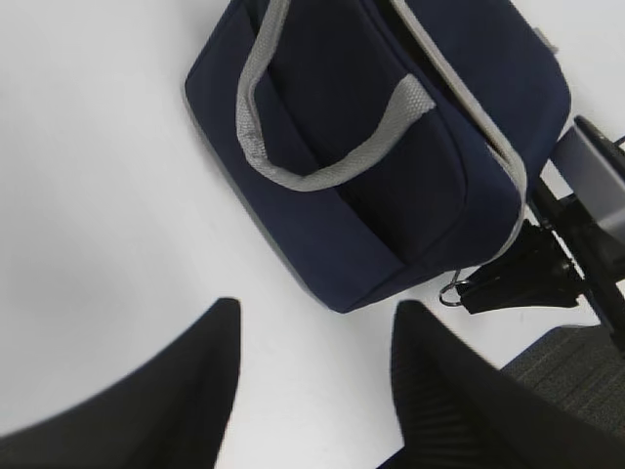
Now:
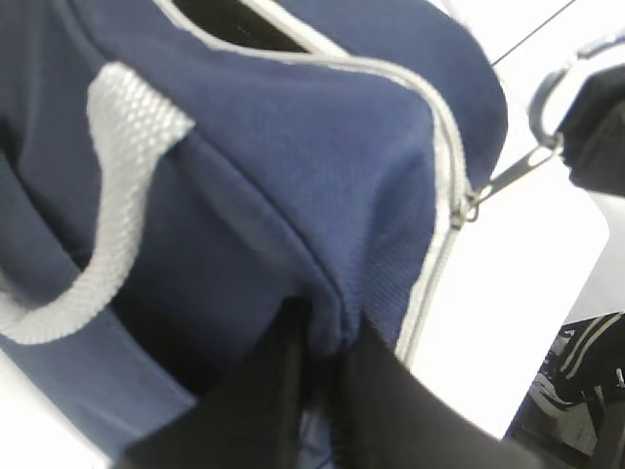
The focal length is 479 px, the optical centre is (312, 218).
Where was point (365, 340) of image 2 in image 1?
on the gripper
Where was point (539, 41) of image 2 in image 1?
out of view
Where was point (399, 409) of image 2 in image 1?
on the gripper
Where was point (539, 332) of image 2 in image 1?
out of view
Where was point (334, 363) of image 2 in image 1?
on the gripper
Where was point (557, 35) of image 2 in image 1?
out of view
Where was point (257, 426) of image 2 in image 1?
on the gripper
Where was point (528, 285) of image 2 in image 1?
out of view
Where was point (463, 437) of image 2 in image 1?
on the gripper
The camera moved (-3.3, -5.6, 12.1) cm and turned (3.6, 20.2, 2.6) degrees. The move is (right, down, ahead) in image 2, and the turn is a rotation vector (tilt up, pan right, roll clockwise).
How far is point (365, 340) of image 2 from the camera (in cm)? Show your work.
In image 1: it moves with the camera, so can't triangulate
Estimated depth ~ 9.4 cm
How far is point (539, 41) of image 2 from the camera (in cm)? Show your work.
In image 1: out of view, so can't triangulate
Estimated depth ~ 64.2 cm
